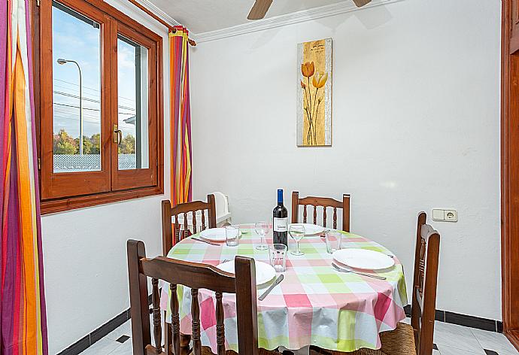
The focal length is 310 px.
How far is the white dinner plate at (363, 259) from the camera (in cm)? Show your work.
Endpoints: (332, 255), (395, 263)
Real size ≈ 29.0 cm
Size in the image = √((395 − 332)² + (263 − 255)²) = 64 px
Distance = focal length × real size ÷ size in the image = 310 × 29.0 ÷ 64 = 140.5 cm
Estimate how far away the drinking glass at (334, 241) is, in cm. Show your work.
Endpoints: (331, 229), (331, 253)
Real size ≈ 12.3 cm
Size in the image = 253 − 229 = 24 px
Distance = focal length × real size ÷ size in the image = 310 × 12.3 ÷ 24 = 158.9 cm
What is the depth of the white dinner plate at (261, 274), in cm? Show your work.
Endpoints: (216, 267), (276, 275)
Real size ≈ 24.5 cm
Size in the image = √((276 − 216)² + (275 − 267)²) = 61 px
Distance = focal length × real size ÷ size in the image = 310 × 24.5 ÷ 61 = 124.5 cm
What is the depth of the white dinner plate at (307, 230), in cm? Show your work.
Endpoints: (288, 229), (324, 230)
Real size ≈ 22.3 cm
Size in the image = √((324 − 288)² + (230 − 229)²) = 36 px
Distance = focal length × real size ÷ size in the image = 310 × 22.3 ÷ 36 = 192.0 cm
